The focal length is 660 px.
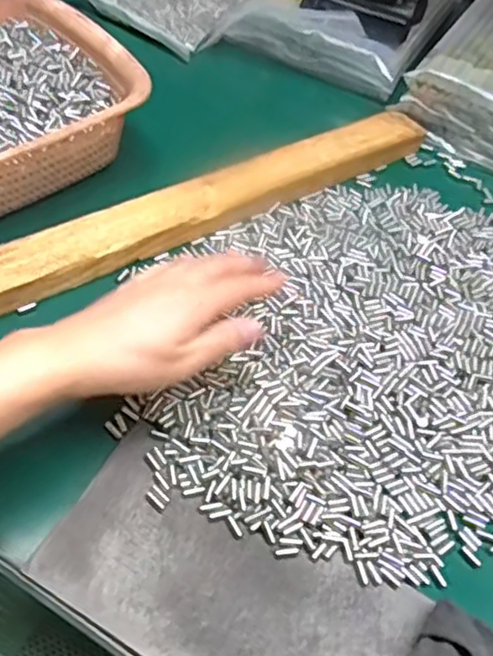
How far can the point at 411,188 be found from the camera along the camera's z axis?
0.568 meters

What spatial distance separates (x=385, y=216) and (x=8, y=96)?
0.991 feet

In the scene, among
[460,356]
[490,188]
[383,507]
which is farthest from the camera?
[490,188]

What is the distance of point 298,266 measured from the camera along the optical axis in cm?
48.7

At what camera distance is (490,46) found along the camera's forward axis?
59.6cm

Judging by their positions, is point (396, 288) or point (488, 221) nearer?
point (396, 288)

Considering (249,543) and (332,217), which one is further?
(332,217)

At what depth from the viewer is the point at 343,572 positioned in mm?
357

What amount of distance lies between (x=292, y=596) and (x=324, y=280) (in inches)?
8.86

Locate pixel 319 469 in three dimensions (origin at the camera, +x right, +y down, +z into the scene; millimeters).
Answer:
(42, 82, 382)

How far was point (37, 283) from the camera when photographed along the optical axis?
0.431 m

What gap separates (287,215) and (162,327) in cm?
21.0

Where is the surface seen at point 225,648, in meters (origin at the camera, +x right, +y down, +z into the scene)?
(-0.011, 0.161, 0.322)

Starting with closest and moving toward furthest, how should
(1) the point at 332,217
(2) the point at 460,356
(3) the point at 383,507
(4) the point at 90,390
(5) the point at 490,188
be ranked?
(4) the point at 90,390 → (3) the point at 383,507 → (2) the point at 460,356 → (1) the point at 332,217 → (5) the point at 490,188

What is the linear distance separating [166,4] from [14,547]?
551 mm

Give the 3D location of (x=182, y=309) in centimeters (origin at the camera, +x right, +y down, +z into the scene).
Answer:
(-3.4, -0.9, 35.0)

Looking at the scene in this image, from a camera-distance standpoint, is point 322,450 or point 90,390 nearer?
point 90,390

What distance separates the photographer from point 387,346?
0.452m

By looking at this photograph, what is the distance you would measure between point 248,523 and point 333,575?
0.053 metres

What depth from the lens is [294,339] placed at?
444 mm

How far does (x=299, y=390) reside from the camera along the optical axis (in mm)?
410

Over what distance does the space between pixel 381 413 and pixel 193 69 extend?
1.417ft

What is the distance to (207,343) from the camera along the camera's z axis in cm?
36.3
